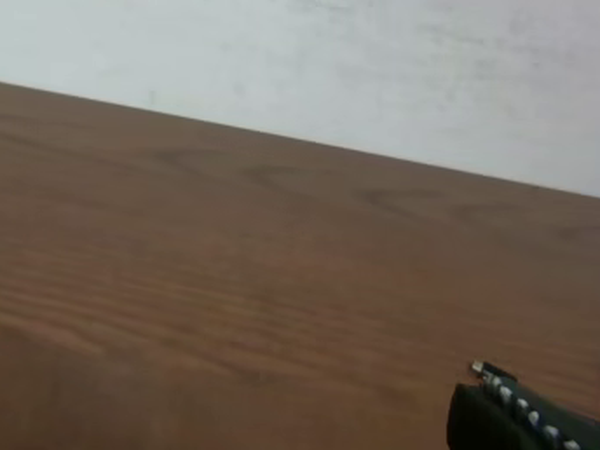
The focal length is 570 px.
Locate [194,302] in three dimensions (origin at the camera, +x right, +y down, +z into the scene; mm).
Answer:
(-68, 50, 359)

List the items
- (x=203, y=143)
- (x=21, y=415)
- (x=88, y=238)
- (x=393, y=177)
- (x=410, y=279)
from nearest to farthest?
(x=21, y=415)
(x=88, y=238)
(x=410, y=279)
(x=203, y=143)
(x=393, y=177)

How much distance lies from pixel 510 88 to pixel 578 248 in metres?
0.170

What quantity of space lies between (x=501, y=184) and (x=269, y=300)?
37.2 centimetres

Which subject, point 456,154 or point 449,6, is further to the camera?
point 456,154

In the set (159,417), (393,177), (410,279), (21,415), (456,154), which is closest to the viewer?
(21,415)

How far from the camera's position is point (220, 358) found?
326 millimetres

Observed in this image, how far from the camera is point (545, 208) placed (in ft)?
2.049

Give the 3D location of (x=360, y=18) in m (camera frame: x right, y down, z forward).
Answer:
(0.055, -0.197, 0.550)

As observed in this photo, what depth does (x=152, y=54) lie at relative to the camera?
21.48 inches

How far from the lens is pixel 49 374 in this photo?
0.920ft

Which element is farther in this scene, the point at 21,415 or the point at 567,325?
the point at 567,325

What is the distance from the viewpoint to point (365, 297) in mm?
414

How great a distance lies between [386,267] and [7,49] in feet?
1.381

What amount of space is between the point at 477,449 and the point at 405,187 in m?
0.500

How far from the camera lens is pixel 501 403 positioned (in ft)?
0.293

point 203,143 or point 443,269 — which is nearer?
point 443,269

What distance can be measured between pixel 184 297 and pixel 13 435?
0.137 m

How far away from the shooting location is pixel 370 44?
1.851ft

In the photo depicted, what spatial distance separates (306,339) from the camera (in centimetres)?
36.1

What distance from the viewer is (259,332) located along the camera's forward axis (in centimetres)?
35.3

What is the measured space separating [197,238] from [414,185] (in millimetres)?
261

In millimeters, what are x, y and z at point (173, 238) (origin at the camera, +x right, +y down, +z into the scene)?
(-94, 10, 410)
